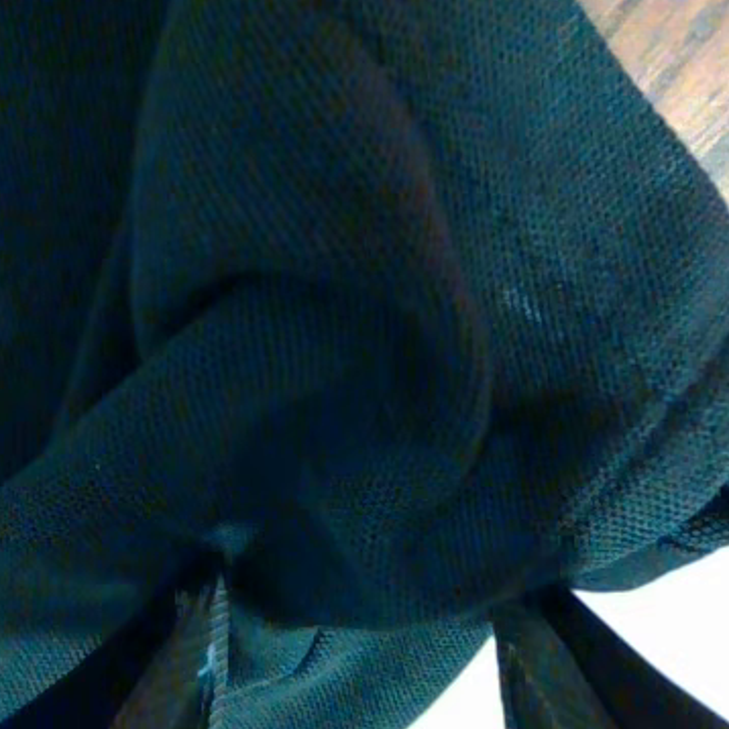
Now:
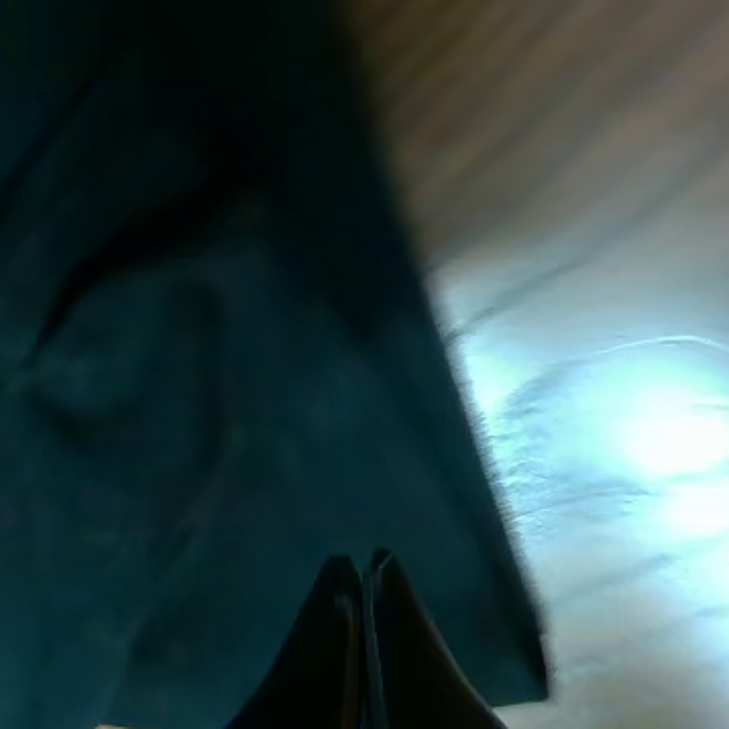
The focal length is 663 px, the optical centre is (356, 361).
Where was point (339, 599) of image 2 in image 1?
on the gripper
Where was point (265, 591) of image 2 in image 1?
out of view
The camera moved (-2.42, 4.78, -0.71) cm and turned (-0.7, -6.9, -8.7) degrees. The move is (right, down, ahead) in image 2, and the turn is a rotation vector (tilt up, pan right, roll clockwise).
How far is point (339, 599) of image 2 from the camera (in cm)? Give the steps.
Match in image 1: it moves with the camera, so can't triangulate
Depth ~ 7.6 cm
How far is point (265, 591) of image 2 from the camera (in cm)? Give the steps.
Match in image 1: out of view, so can't triangulate
Depth ~ 16.8 cm
